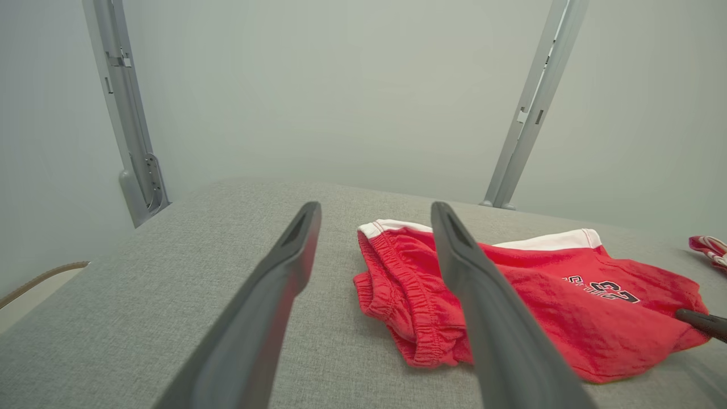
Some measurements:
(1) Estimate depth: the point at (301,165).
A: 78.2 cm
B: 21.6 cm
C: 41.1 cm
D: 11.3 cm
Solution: A
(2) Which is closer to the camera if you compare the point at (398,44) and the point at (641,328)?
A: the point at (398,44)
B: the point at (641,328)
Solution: B
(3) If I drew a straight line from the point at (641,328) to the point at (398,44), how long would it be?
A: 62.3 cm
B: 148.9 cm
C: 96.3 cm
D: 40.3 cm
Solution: A
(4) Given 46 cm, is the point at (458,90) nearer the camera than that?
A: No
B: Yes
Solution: A
